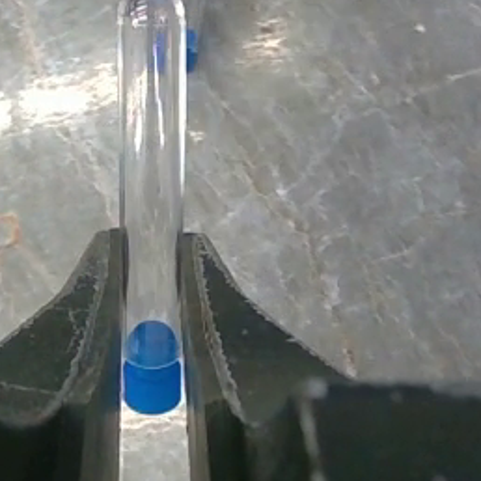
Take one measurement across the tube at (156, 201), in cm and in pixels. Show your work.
Actual size ~ 1.1 cm
Opposite edges: (120, 201), (181, 201)
Size in pixels = 181 - 120 = 61 px
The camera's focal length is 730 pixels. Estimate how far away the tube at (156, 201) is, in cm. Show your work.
Distance from the camera = focal length * actual size / size in pixels = 730 * 1.1 / 61 = 13.2 cm
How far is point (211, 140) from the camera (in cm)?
29.5
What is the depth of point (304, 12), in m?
0.292
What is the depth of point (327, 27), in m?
0.289
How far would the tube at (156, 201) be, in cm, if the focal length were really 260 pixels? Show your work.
Distance from the camera = focal length * actual size / size in pixels = 260 * 1.1 / 61 = 4.7 cm
